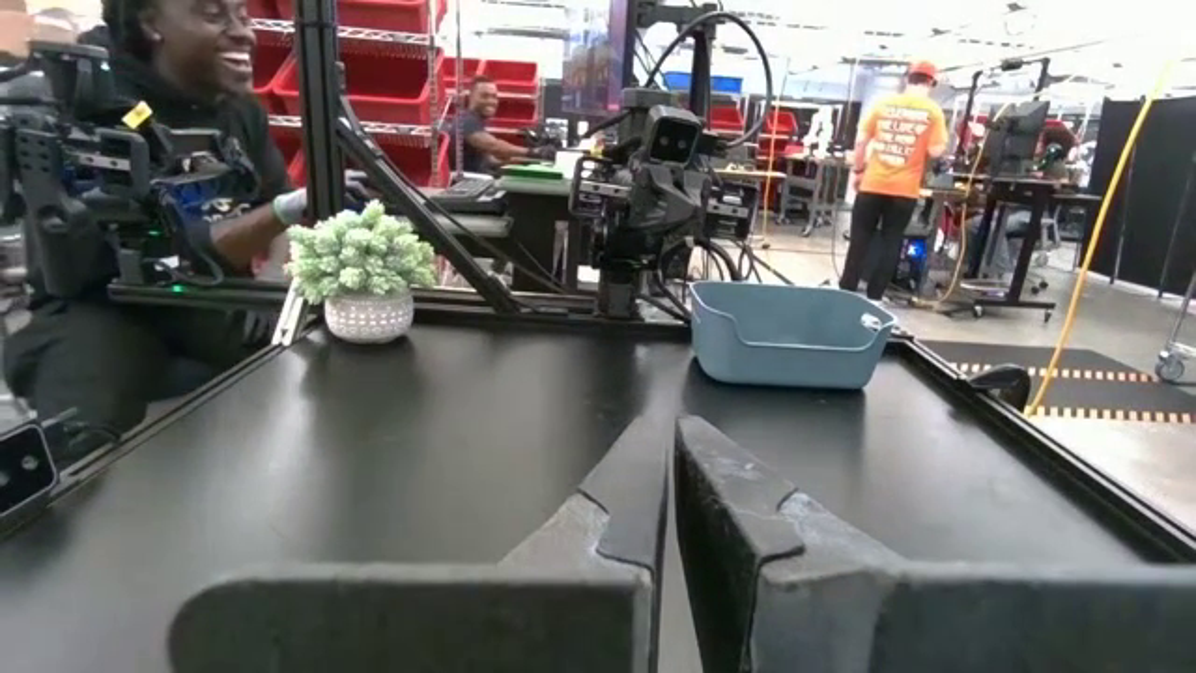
1. Width of the teal bin at (808, 348) please. Give it in millimeters. Leave out the unit.
203
2. Quick check: width of the potted plant at (359, 262)? Give it in millimeters. Leave out the unit.
123
